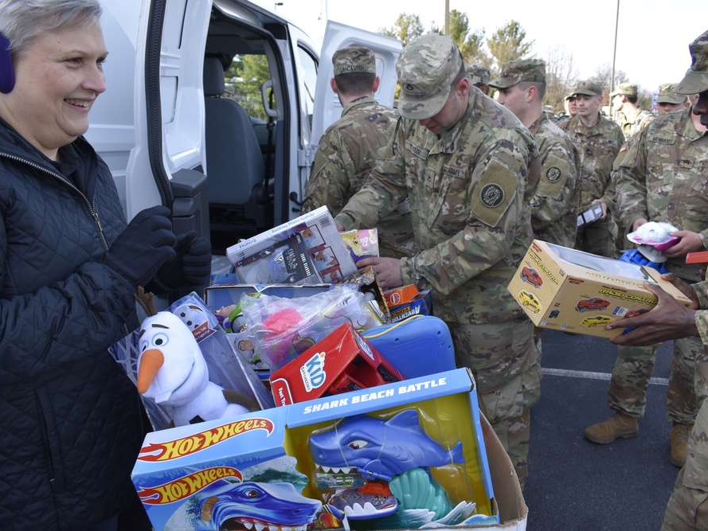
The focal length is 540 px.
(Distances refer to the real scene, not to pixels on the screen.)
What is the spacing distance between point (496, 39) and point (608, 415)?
26.6m

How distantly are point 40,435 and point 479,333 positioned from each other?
5.25 ft

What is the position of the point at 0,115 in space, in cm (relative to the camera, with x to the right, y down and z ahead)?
(-76, -32, 118)

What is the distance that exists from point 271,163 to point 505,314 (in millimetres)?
2517

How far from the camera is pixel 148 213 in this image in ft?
4.27

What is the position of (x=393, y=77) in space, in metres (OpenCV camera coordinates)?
(0.32, -1.52, 4.41)

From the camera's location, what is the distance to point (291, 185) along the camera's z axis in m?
3.56

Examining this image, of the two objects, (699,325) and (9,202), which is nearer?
(9,202)

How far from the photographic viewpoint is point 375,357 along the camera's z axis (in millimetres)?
1296

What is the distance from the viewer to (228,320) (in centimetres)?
159

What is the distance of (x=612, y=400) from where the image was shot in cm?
325

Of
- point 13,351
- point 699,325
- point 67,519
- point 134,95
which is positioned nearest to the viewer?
point 13,351

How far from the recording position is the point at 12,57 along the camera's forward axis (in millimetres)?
1127

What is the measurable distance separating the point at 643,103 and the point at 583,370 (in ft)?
94.8

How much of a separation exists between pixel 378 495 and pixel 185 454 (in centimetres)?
38

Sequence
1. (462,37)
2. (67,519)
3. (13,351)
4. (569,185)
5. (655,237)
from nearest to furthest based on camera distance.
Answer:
(13,351), (67,519), (655,237), (569,185), (462,37)

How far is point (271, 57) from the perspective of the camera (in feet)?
12.4

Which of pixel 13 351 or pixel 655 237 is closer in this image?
pixel 13 351

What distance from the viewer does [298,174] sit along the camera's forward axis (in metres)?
3.62

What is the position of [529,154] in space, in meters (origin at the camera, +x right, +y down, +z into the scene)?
(0.67, -0.42, 2.08)

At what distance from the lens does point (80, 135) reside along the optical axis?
1.43 metres

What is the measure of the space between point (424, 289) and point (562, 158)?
69.2 inches

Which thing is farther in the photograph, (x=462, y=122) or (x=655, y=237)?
(x=655, y=237)
